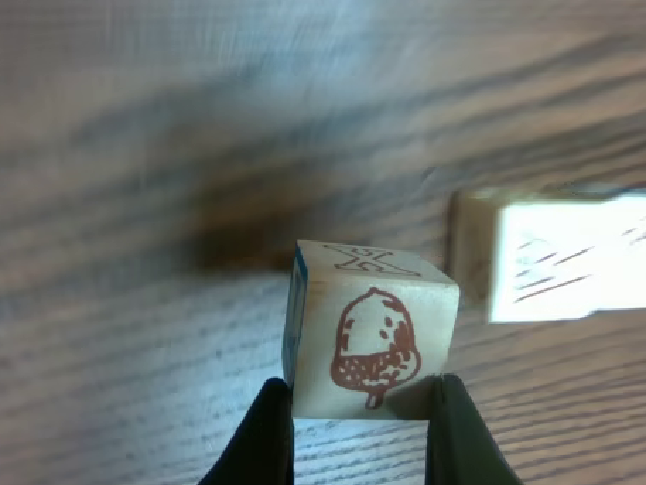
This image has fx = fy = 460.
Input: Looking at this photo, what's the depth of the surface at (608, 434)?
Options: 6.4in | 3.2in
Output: 6.4in
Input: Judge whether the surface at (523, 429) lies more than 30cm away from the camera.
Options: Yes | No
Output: No
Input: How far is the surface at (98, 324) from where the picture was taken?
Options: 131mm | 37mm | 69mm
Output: 131mm
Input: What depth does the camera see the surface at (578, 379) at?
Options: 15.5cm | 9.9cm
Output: 15.5cm
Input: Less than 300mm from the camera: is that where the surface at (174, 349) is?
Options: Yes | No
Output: Yes
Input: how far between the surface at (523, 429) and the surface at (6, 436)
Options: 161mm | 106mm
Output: 161mm
